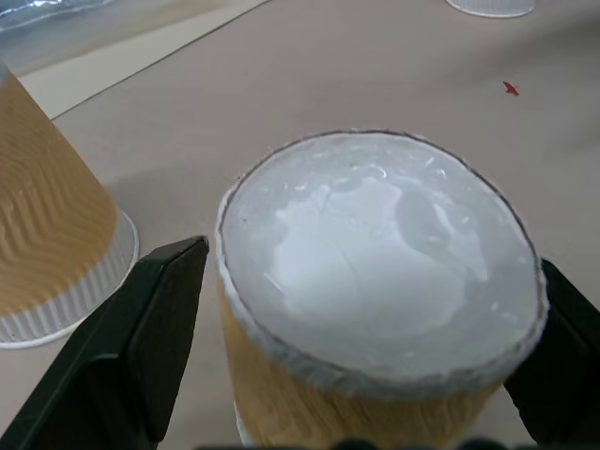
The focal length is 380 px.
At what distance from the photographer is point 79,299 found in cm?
14.1

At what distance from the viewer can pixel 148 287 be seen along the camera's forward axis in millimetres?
68

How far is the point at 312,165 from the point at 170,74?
0.728 ft

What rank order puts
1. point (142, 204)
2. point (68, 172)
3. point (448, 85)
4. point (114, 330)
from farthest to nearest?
point (448, 85), point (142, 204), point (68, 172), point (114, 330)

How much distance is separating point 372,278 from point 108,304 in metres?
0.047

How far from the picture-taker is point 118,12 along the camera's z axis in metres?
0.288

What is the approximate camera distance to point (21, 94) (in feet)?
0.371

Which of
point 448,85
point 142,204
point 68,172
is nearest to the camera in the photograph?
point 68,172

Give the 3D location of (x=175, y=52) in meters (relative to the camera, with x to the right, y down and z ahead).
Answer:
(-0.092, -0.128, 0.276)

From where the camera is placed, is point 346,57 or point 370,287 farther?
point 346,57

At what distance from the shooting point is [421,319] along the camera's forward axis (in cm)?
6.3

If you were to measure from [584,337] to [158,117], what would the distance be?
0.743 ft

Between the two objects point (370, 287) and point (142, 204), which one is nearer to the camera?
point (370, 287)

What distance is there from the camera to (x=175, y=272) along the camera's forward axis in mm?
76

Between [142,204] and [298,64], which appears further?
[298,64]

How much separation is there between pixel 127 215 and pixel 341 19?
234mm

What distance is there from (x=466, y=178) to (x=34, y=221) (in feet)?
0.412

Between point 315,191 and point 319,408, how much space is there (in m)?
0.039

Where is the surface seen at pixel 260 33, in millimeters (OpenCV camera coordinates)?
(-31, -150, 290)

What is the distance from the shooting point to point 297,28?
0.958ft

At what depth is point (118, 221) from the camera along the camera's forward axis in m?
0.160

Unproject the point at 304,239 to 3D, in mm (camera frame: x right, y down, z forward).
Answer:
(1, 3, 68)

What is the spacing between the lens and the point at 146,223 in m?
0.174
